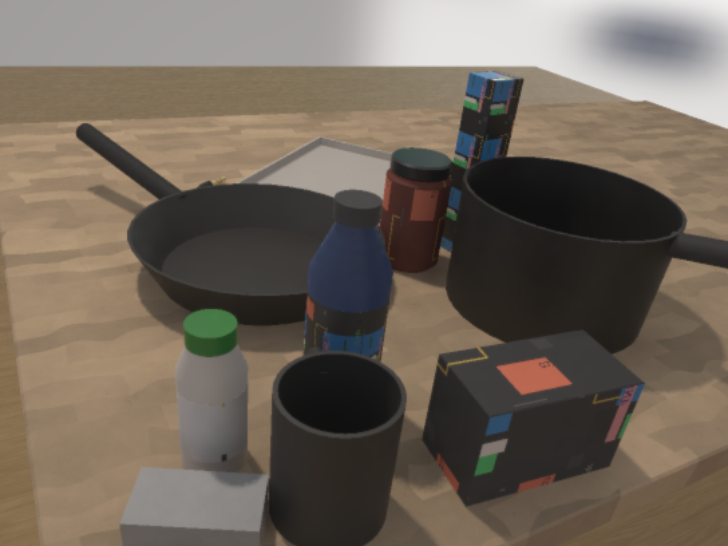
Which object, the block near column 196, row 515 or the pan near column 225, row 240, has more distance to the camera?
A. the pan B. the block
A

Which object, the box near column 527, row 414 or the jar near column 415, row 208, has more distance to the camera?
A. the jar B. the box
A

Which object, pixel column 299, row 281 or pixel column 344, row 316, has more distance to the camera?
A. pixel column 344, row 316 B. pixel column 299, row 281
B

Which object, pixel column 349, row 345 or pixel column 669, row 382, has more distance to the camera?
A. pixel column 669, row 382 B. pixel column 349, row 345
A

